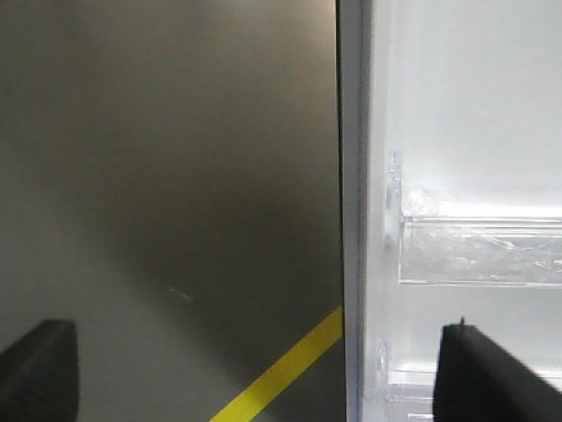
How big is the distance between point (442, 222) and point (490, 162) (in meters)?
0.08

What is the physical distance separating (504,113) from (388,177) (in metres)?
0.10

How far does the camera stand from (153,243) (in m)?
1.60

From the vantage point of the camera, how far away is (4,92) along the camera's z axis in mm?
2191

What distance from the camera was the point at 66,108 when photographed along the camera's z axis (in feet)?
6.83

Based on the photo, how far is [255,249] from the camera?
1543 mm

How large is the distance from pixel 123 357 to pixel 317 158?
744 mm

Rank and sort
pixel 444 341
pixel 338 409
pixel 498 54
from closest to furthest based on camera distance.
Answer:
pixel 444 341 → pixel 498 54 → pixel 338 409

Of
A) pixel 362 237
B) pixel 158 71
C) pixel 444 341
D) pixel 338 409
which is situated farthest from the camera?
pixel 158 71

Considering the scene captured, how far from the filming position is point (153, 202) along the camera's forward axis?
67.25 inches

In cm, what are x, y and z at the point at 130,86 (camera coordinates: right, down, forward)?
(-50.8, -42.0, 212.8)

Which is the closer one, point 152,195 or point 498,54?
point 498,54

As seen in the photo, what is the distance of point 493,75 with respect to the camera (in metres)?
0.49

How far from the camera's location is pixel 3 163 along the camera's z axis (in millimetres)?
1907

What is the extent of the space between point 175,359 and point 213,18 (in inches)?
58.02

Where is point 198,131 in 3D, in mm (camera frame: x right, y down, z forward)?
(-249, -240, 1904)

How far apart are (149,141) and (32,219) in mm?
408

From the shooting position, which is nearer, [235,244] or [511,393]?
[511,393]

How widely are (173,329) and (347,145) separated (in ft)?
3.17

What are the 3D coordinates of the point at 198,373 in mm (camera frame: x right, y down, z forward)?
(-172, 339, 1318)

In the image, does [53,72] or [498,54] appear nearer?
[498,54]

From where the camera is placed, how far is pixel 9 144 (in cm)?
197.3

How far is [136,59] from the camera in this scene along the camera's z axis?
7.363ft
